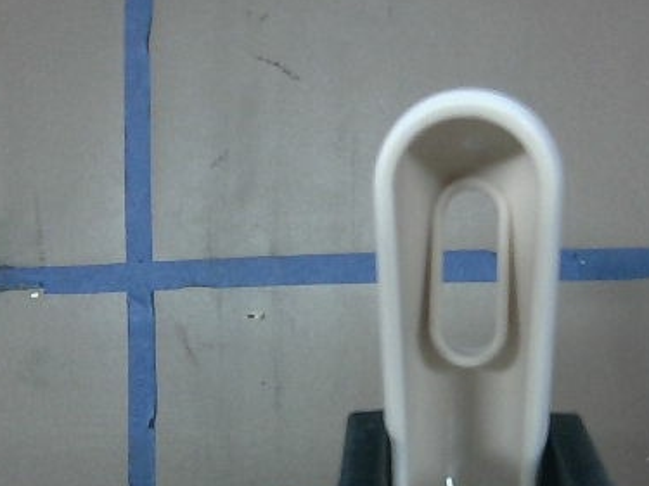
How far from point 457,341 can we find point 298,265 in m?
0.06

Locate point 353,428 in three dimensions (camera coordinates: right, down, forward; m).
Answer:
(0.005, 0.033, 0.142)

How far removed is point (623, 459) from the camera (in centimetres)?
22.8

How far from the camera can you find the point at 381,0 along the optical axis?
0.884 feet

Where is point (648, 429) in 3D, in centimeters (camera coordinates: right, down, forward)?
(9.5, 5.5, 22.7)

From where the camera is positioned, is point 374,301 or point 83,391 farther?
point 83,391

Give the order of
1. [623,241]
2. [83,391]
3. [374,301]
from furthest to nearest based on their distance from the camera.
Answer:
[83,391] > [374,301] > [623,241]

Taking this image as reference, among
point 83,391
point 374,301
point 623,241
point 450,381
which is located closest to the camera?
point 450,381

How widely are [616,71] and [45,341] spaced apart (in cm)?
21.3

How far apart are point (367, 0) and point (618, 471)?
0.560ft

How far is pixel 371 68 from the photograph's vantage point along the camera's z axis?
10.53 inches

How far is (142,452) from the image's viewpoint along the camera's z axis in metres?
0.28

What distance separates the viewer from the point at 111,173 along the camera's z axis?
0.954 ft

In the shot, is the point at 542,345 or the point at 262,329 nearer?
the point at 542,345

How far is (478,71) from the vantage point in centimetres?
25.6

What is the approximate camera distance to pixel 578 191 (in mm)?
242

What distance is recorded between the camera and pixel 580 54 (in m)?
0.25

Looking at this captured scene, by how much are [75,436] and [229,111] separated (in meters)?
0.12

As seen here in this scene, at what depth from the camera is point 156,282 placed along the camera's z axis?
281mm

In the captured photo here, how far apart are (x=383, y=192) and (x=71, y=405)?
0.19 meters

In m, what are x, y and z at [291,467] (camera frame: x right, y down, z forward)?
(-0.011, 0.073, 0.258)
